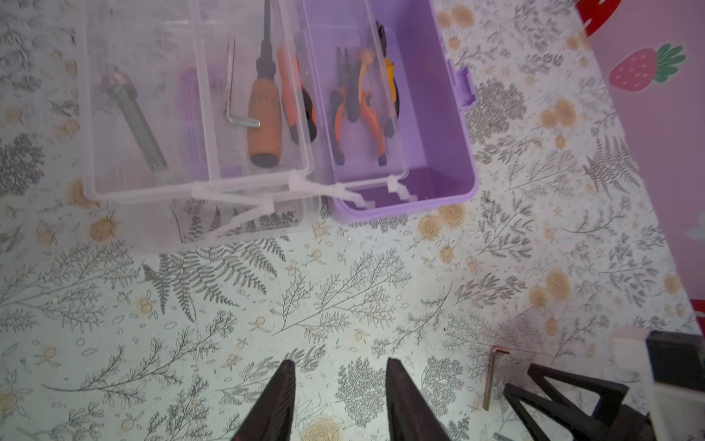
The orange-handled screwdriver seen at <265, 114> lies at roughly 191 mm from the camera.
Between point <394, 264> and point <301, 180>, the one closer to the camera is point <301, 180>.
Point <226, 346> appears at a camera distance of 247 mm.
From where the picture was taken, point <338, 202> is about 220 mm away.
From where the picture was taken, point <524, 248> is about 341 mm away.
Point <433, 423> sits 64 mm from the camera.
